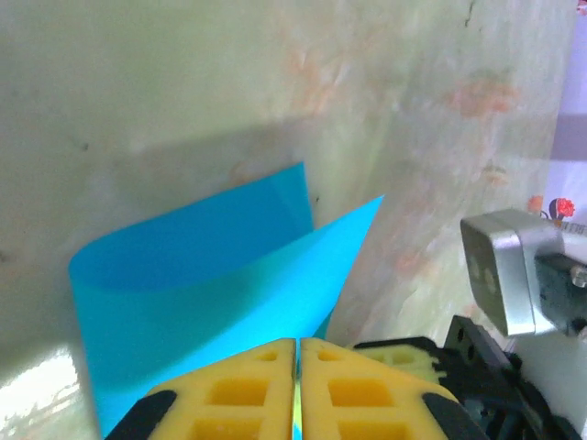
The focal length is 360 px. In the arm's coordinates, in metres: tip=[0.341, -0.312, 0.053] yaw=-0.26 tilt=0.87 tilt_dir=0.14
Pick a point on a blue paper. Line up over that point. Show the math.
Blue paper: at (229, 274)
Spot straight below the gripper: (212, 290)
Gap right in the picture ~ 0.007 m
Gap up in the picture ~ 0.004 m
Picture right, in the arm's axes = (cos(yaw), sin(yaw)) = (cos(-0.26), sin(-0.26)) = (0.966, -0.257)
Picture up, in the arm's axes = (-sin(yaw), cos(yaw)) = (0.257, 0.966)
Move = gap right * picture right + gap up * picture up = 0.007 * (0.966, -0.257) + 0.004 * (0.257, 0.966) = (0.008, 0.002) m
New position = tip + move = (0.341, -0.312) + (0.008, 0.002) = (0.349, -0.310) m
Distance to move = sqrt(0.008**2 + 0.002**2) = 0.008 m
Lined up before moving (within 0.02 m)? 0.008 < 0.02, so yes
